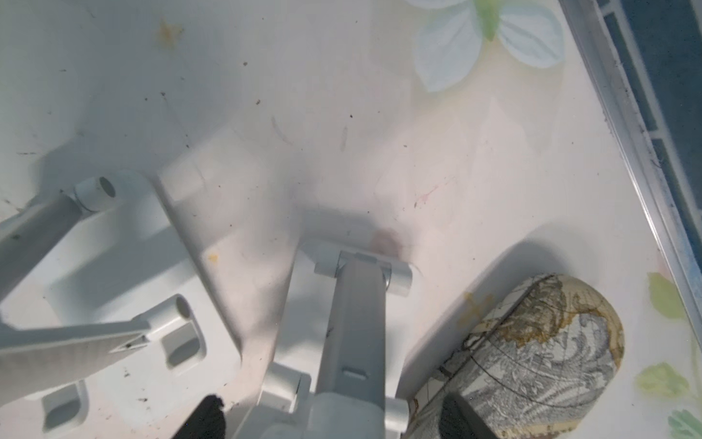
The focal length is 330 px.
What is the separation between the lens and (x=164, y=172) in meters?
0.155

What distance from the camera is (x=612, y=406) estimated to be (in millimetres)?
223

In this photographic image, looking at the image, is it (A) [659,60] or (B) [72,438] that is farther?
(A) [659,60]

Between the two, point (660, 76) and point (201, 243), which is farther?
point (660, 76)

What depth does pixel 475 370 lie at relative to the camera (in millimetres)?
171

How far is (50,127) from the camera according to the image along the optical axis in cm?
14.3

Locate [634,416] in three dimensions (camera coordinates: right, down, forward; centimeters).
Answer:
(18.7, 12.2, 22.8)

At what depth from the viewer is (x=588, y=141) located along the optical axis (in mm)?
198

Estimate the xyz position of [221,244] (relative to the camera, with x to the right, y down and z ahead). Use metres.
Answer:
(-0.067, 0.013, 0.164)

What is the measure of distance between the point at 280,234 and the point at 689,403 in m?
0.294

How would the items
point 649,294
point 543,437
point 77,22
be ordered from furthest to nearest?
1. point 649,294
2. point 543,437
3. point 77,22

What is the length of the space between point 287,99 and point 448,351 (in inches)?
6.25

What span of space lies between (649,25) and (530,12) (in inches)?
4.01

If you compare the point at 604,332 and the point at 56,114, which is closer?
the point at 56,114

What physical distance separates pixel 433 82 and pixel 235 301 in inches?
5.93

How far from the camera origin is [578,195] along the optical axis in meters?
0.200

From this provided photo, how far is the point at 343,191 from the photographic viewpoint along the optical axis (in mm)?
173

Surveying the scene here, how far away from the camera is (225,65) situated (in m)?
0.156

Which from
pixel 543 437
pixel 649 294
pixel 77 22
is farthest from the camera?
pixel 649 294

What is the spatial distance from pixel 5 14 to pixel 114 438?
0.198 metres

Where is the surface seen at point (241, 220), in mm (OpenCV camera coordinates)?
(-57, 1, 165)

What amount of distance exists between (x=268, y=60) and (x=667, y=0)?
0.774ft

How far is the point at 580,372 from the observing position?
0.546ft
